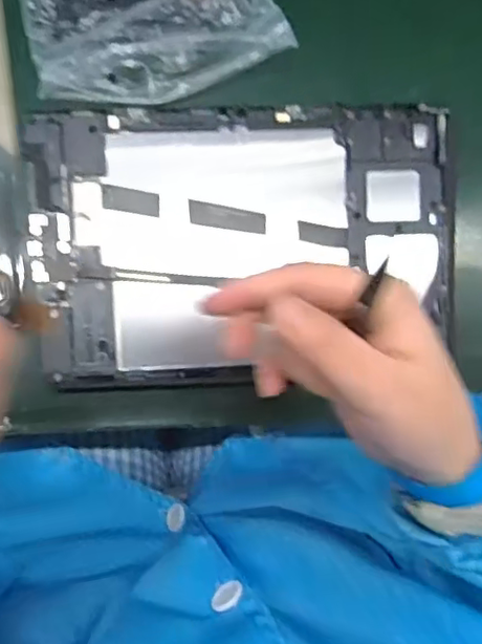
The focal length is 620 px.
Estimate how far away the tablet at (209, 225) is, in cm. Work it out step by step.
Edges: (26, 249), (455, 244)
Real size ~ 24.4 cm
Apparent size = sqrt((455 - 26)**2 + (249 - 244)**2) = 429 px
Depth = focal length * real size / apparent size = 620 * 24.4 / 429 = 35.3 cm
